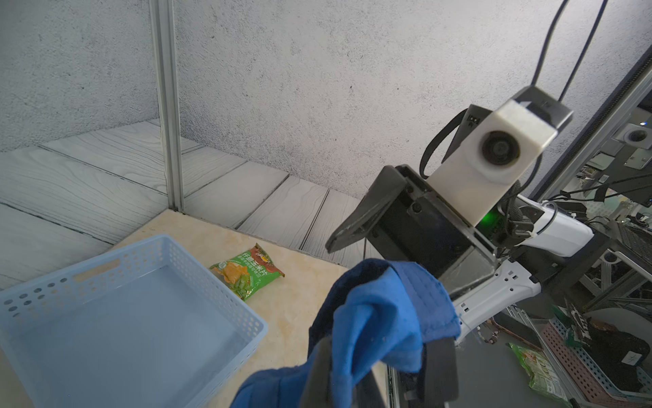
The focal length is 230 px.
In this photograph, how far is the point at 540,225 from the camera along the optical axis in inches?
12.33

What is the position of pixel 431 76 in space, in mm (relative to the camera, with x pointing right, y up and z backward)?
(221, 295, -514)

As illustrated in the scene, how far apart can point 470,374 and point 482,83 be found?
65.8cm

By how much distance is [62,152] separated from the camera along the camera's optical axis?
406 millimetres

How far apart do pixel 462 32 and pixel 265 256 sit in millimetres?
661

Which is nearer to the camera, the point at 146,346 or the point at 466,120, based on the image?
the point at 466,120

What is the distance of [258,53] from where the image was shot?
524 millimetres

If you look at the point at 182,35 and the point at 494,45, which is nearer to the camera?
the point at 494,45

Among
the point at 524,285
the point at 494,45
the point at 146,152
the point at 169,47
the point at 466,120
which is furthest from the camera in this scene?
the point at 146,152

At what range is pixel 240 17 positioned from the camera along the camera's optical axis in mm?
495

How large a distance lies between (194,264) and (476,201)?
521mm

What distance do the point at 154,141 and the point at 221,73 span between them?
241 mm

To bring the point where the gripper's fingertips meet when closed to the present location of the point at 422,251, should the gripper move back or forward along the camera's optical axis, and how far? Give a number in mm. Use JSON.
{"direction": "forward", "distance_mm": 89}

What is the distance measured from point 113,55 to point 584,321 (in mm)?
1535

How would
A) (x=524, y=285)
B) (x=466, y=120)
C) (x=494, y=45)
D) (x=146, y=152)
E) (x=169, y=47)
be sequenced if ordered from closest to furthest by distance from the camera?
(x=466, y=120) < (x=524, y=285) < (x=494, y=45) < (x=169, y=47) < (x=146, y=152)

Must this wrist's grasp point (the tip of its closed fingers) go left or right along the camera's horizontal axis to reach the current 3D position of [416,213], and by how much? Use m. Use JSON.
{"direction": "right", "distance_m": 0.064}

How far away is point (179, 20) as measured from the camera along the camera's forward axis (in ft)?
1.67

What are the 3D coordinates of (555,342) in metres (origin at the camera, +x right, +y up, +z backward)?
(0.781, -0.415, -0.800)

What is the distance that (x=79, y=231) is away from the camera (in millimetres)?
463

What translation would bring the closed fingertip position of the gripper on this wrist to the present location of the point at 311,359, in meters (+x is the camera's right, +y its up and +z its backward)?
(-0.010, -0.008, -0.005)

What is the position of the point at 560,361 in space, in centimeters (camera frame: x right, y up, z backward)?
(74.3, -44.3, -74.3)

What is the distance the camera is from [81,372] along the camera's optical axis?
13.93 inches

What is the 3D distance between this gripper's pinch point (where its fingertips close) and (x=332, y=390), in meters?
0.03

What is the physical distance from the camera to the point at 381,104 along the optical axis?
21.73 inches

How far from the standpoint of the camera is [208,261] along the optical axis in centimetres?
58.7

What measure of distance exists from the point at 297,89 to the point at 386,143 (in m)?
0.26

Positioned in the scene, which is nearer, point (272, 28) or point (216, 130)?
point (272, 28)
